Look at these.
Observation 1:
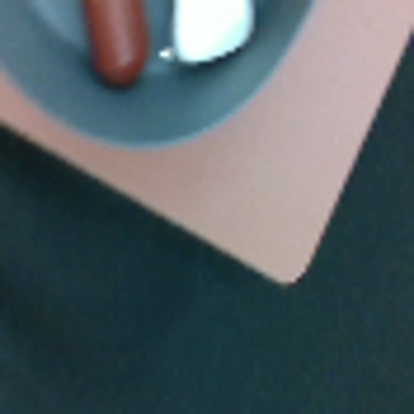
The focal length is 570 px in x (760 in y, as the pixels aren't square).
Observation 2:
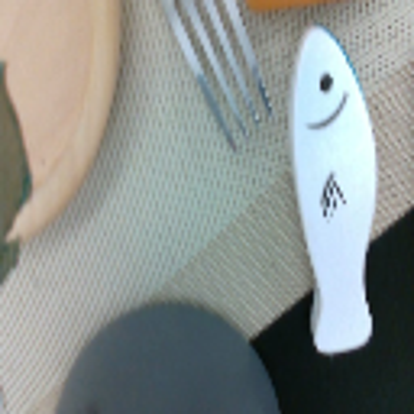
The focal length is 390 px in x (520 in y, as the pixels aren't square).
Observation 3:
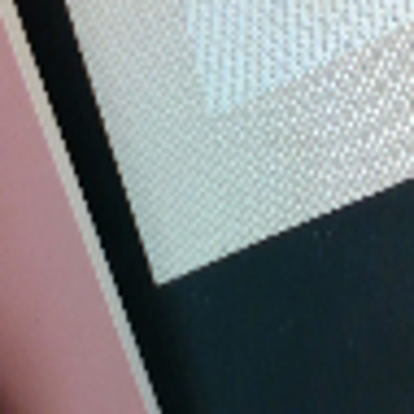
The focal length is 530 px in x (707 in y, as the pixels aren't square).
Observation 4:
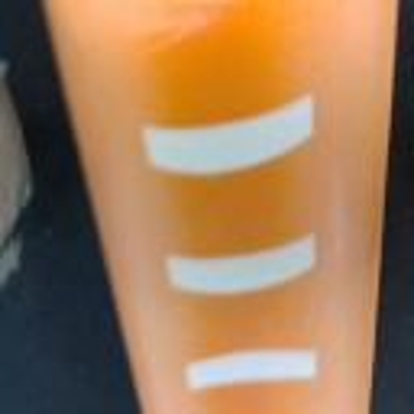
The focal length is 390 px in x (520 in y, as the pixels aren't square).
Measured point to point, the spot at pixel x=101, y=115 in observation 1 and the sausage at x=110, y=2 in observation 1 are 31 mm apart.
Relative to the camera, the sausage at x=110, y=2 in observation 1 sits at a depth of 207 mm.
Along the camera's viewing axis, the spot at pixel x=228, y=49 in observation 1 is 212 mm out.
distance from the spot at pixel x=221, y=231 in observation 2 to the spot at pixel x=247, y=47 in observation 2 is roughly 60 mm
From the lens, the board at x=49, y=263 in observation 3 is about 206 mm away.
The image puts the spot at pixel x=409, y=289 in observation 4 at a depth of 78 mm.
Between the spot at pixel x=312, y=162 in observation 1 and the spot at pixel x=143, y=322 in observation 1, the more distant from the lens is the spot at pixel x=143, y=322 in observation 1.
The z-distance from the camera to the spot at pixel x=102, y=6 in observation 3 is 191 mm.
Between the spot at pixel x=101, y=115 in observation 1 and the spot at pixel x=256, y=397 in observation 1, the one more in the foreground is the spot at pixel x=101, y=115 in observation 1.
